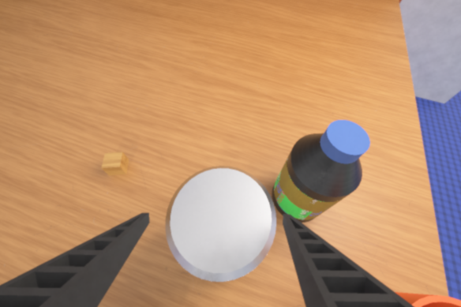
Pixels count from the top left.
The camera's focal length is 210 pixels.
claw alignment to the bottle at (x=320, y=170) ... right by 8 centimeters, then up by 2 centimeters
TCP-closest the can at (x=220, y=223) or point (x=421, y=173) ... the can at (x=220, y=223)
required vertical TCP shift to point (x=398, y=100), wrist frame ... up by 7 centimeters
